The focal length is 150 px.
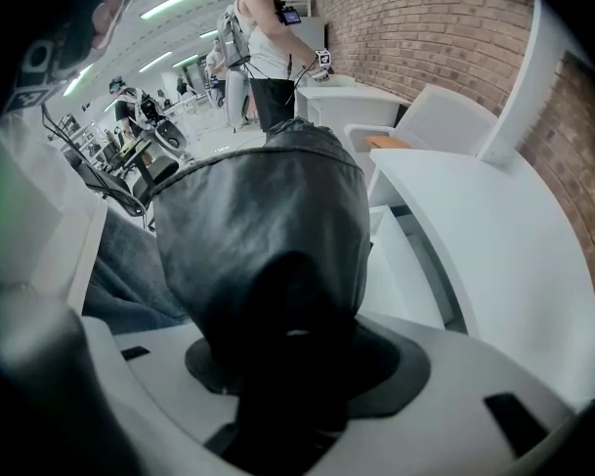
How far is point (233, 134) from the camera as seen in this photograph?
234.7 centimetres

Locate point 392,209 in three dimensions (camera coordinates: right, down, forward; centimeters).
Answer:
(22.1, -6.7, 30.7)

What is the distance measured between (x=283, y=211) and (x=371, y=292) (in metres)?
0.296

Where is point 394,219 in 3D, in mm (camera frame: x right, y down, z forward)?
(196, -38, 267)

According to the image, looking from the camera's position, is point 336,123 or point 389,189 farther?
point 336,123

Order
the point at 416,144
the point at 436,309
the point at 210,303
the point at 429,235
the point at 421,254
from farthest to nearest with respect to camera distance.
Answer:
the point at 416,144, the point at 421,254, the point at 436,309, the point at 429,235, the point at 210,303

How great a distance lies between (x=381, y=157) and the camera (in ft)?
0.617

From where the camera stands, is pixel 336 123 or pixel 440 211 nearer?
pixel 440 211

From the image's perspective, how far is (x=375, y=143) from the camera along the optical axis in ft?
1.984

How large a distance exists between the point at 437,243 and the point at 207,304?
199 mm

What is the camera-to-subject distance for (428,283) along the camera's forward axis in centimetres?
19.6

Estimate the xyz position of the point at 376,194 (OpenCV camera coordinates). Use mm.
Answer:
(156, -88, 265)

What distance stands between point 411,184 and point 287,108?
1.012 metres

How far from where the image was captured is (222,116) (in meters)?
2.864

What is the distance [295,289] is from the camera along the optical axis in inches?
2.59

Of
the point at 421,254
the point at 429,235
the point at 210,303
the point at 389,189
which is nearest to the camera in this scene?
the point at 210,303

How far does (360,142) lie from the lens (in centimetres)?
68.1

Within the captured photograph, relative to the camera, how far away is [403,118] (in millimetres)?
533

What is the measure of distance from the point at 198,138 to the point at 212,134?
396mm

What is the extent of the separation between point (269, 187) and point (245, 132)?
3065mm

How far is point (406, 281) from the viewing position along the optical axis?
0.244 meters

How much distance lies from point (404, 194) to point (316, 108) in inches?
28.01

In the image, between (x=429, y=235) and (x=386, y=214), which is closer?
(x=429, y=235)
